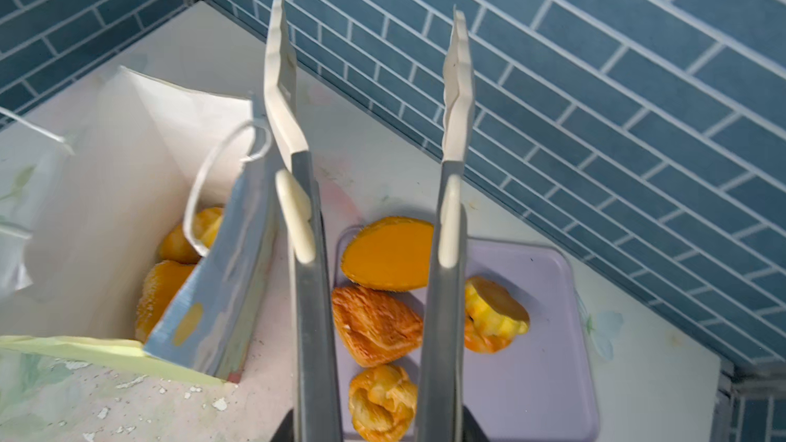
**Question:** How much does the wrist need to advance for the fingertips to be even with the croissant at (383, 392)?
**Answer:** 23 cm

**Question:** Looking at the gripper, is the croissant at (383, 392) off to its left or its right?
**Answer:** right

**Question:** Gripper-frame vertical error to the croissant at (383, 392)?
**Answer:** down by 27 cm

